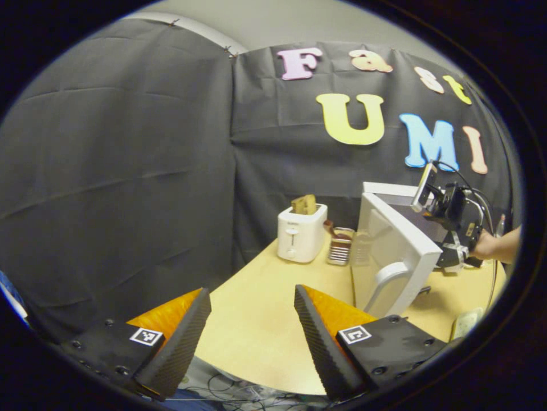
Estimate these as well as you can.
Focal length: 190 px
**Question:** how far is it the point at (106,238) to the point at (117,313)
In cm, please.
**Answer:** 37.2 cm

**Question:** I want to know how far the point at (163,320) is from the camera. In cm, please.
**Answer:** 7.1 cm

**Question:** Find the distance between the point at (129,233) and the camera. In cm, please.
**Answer:** 50.2 cm

**Question:** The point at (147,278) is how far from the camera in cm?
**Answer:** 55.6 cm

**Question:** 30 cm — is the point at (106,238) closer than that to the camera? Write 1 for yes and 0 for no.
**Answer:** 0

**Question:** Is the point at (290,86) in excess of 160 cm from the lens? Write 1 for yes and 0 for no.
**Answer:** 0

**Question:** If I'm looking through this camera, how far away is the point at (299,108) in cm?
**Answer:** 83.2 cm

